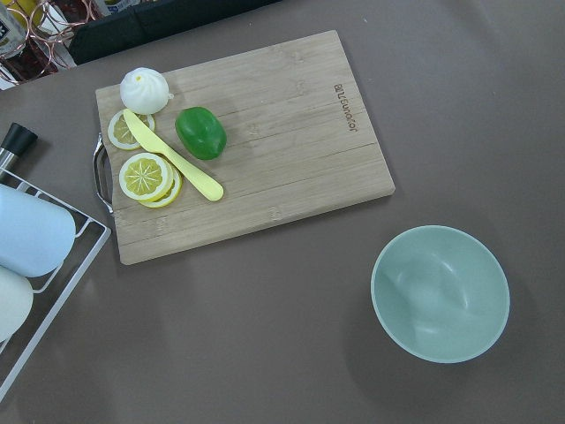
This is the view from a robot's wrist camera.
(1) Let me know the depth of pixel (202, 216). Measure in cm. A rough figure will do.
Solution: 48 centimetres
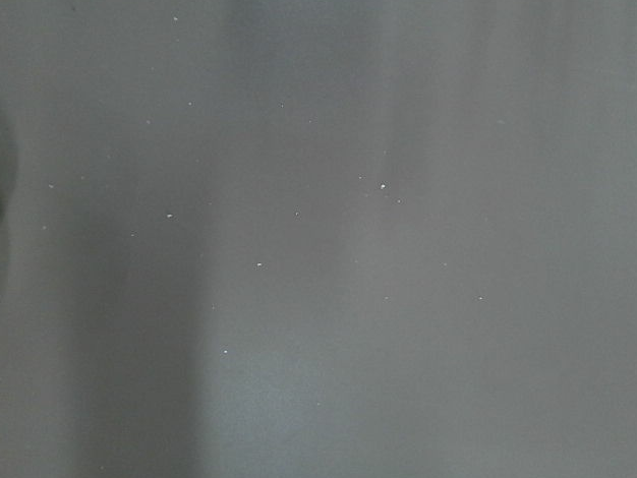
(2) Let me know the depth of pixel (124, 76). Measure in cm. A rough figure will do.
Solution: 35 centimetres
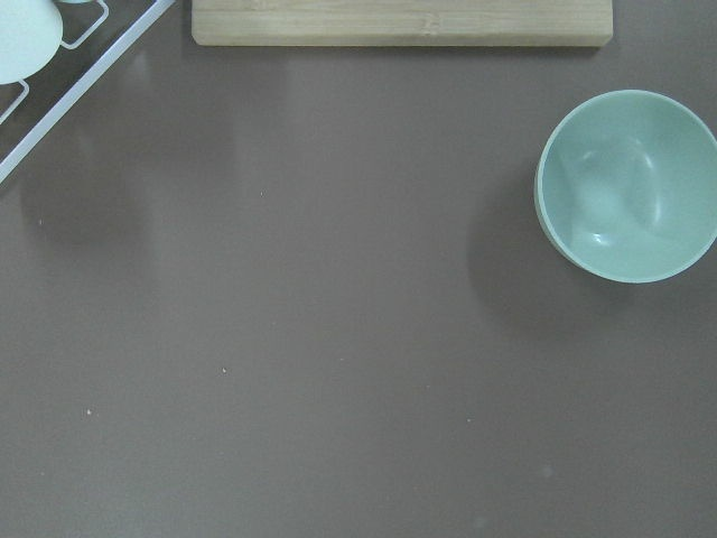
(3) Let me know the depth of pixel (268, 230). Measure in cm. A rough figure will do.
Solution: 41 centimetres
